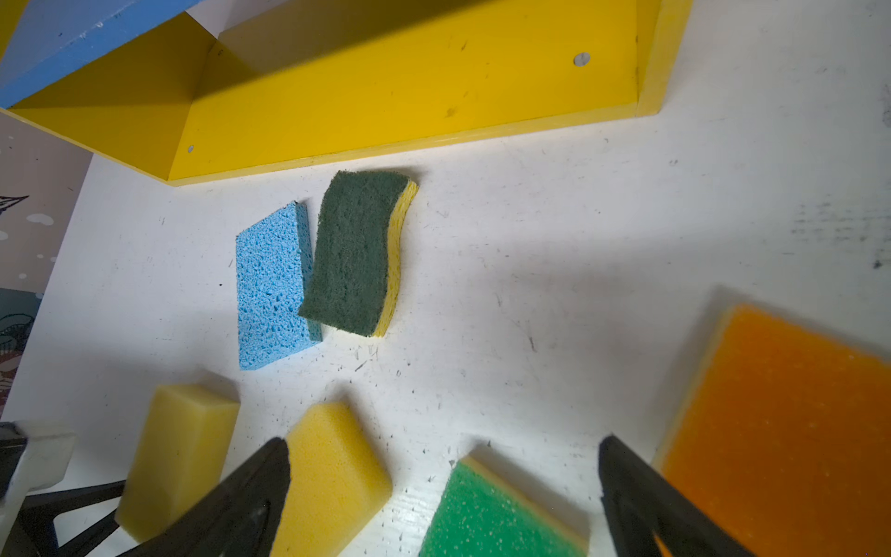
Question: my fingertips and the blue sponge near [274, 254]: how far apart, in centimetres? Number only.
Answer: 23.7

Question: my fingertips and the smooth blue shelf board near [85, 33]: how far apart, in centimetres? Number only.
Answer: 28.4

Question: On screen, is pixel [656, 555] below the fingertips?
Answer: yes

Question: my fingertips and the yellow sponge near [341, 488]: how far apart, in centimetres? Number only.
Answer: 12.2

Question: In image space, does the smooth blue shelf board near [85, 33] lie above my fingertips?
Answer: yes

